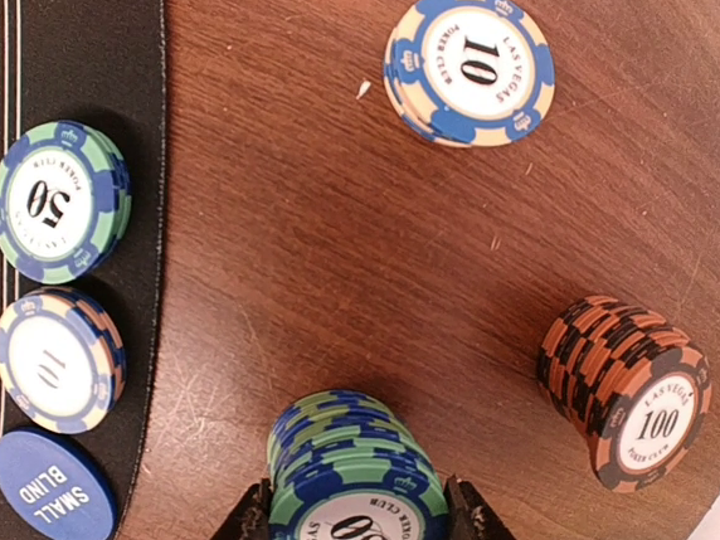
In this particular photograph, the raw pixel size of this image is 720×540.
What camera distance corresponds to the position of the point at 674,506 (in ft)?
0.467

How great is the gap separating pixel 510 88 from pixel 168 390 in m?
0.117

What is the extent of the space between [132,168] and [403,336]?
8.3cm

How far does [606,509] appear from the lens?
135mm

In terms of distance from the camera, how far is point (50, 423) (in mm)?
92

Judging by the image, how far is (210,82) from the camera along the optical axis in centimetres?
9.6

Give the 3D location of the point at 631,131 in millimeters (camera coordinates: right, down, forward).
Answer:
(85, -44, 111)

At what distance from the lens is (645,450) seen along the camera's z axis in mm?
81

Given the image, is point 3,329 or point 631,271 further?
point 631,271

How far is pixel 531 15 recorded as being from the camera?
10.2 centimetres

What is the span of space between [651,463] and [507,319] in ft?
0.188

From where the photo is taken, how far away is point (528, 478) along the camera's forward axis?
0.412ft

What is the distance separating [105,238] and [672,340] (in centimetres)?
13.5

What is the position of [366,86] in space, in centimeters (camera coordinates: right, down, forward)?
(0.2, -4.6, 10.1)

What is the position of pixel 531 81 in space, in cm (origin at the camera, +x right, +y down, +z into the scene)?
(4.0, -4.4, 8.8)

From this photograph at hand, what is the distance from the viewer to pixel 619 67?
0.351 ft

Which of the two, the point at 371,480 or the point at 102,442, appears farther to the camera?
the point at 102,442

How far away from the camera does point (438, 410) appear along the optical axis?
0.117 metres

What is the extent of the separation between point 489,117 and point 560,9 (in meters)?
0.056

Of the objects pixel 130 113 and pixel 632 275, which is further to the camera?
pixel 632 275

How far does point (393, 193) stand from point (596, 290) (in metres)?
0.069
